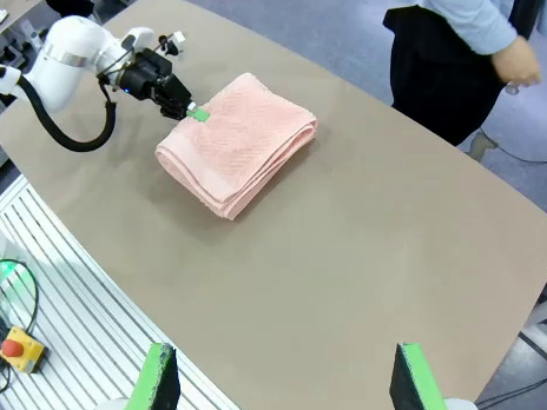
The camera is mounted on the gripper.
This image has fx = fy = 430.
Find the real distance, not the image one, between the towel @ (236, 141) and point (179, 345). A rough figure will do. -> 356 mm
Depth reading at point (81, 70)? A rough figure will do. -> 697 mm
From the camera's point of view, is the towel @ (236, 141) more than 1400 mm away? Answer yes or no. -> No
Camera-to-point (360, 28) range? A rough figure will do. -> 2200 mm
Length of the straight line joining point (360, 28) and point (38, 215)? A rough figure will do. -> 1913 mm
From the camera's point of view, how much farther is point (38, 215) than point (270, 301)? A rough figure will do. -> 311 mm
